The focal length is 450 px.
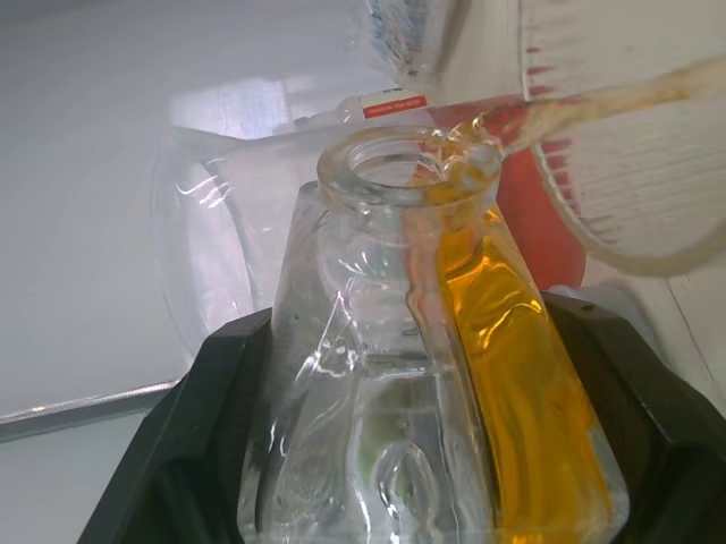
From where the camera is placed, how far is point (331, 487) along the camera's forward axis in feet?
0.223

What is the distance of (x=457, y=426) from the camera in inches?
2.69

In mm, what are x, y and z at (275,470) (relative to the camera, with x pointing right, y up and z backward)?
(-13, -30, -68)

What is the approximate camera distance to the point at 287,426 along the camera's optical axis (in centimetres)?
7.1

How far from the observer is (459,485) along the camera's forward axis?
0.066 meters

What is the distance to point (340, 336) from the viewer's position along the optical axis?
0.078 metres

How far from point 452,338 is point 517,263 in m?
0.021

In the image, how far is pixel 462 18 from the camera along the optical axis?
378 mm

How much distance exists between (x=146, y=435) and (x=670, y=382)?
7.5cm

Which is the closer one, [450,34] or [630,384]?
[630,384]

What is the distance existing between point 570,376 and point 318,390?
0.041 m

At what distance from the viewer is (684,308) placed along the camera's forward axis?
0.194 m

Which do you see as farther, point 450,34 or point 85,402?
point 85,402

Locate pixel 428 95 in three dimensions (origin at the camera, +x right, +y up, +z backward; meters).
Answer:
(0.078, 0.212, -0.537)

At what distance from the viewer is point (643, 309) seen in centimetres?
22.3

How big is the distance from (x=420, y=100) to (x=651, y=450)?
51.9 centimetres

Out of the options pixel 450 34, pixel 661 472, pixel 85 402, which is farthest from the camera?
pixel 85 402

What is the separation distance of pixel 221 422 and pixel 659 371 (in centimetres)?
6.5

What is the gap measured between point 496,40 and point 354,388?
0.371 meters

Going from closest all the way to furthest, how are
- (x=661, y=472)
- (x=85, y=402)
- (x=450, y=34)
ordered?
1. (x=661, y=472)
2. (x=450, y=34)
3. (x=85, y=402)

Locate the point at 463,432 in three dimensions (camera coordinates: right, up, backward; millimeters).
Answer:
(15, -24, -68)

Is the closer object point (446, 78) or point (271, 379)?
point (271, 379)

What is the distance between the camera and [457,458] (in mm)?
67
